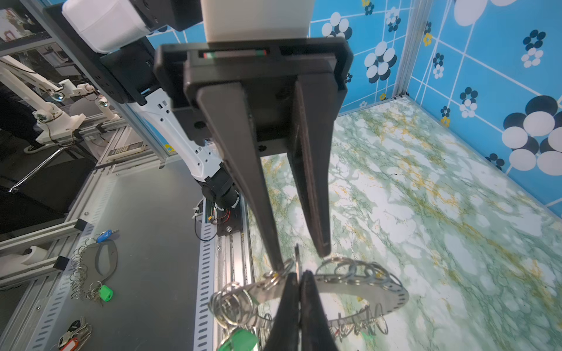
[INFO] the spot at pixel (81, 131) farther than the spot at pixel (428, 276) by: 541mm
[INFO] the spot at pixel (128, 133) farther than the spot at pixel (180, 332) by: 512mm
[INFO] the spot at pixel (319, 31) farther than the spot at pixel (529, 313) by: 286mm
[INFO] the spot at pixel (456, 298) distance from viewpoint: 388mm
